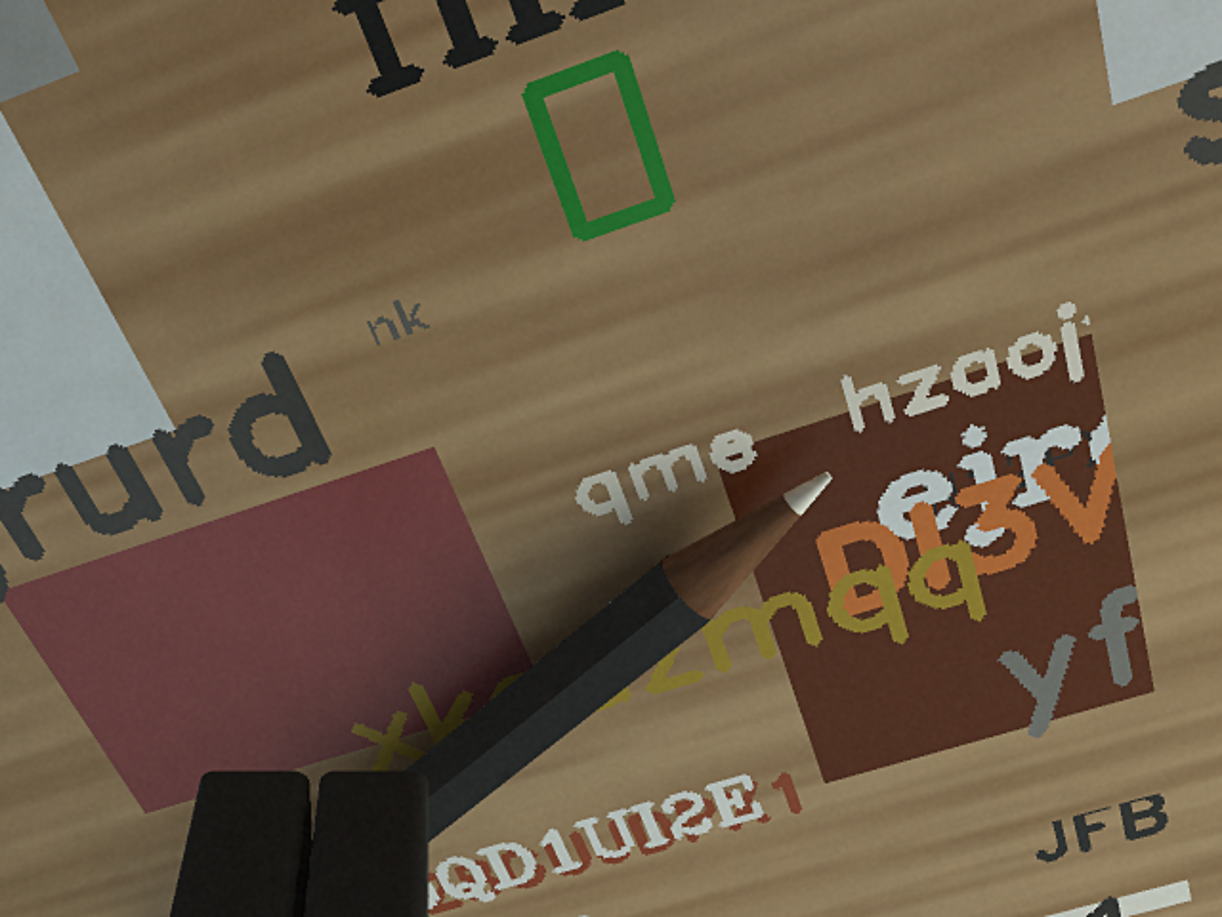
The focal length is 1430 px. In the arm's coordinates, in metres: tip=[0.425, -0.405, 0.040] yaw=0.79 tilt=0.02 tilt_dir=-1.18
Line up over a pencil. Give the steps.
Pencil: pixel (602, 658)
Spot straight below the gripper: (345, 620)
Error right in the image ~ 0.025 m
Error up in the image ~ 0.002 m
Image right, in the arm's axes = (cos(yaw), sin(yaw)) = (cos(0.79), sin(0.79)) = (0.704, 0.710)
Image up, in the arm's axes = (-sin(yaw), cos(yaw)) = (-0.710, 0.704)
Move = error right * image right + error up * image up = 0.025 * (0.704, 0.710) + 0.002 * (-0.710, 0.704) = (0.016, 0.019) m
Goal = tip + move = (0.425, -0.405) + (0.016, 0.019) = (0.441, -0.386) m
Length of the move = sqrt(0.016**2 + 0.019**2) = 0.025 m
Lined up before the move (within 0.02 m)? 0.025 >= 0.02, so no
